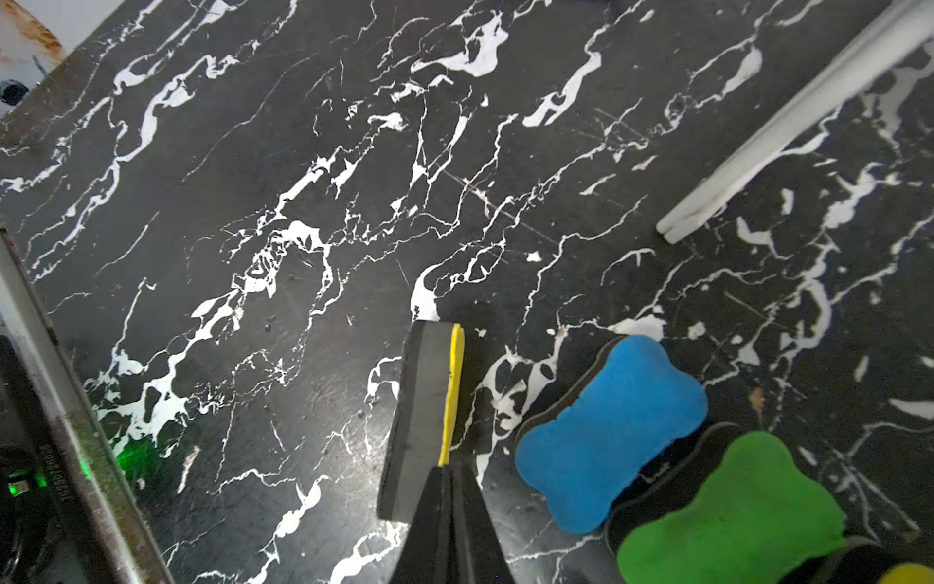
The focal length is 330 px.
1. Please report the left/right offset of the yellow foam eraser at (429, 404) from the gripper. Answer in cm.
1.1 centimetres to the left
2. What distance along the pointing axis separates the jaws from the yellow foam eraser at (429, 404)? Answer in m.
Roughly 0.045 metres
